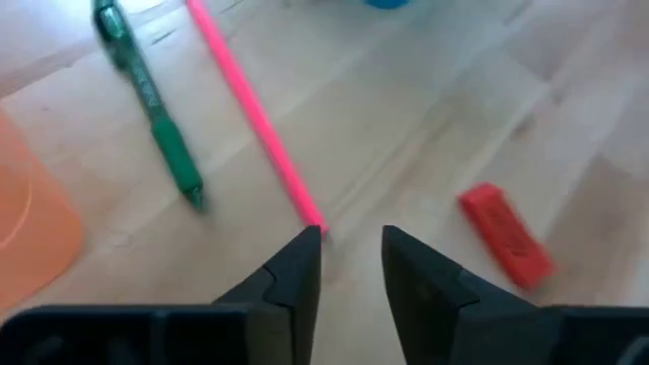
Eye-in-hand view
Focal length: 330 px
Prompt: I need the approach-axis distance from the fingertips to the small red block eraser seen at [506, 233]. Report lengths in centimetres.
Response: 4.5cm

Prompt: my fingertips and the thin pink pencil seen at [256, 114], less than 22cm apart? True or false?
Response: true

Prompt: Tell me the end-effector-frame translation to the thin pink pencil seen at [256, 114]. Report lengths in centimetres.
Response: left: 4.6cm / up: 3.3cm / forward: 6.9cm

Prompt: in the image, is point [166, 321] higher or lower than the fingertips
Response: lower

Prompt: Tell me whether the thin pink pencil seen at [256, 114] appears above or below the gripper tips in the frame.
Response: above

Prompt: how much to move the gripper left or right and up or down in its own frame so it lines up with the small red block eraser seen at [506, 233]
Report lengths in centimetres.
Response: right: 7.7cm / down: 2.1cm

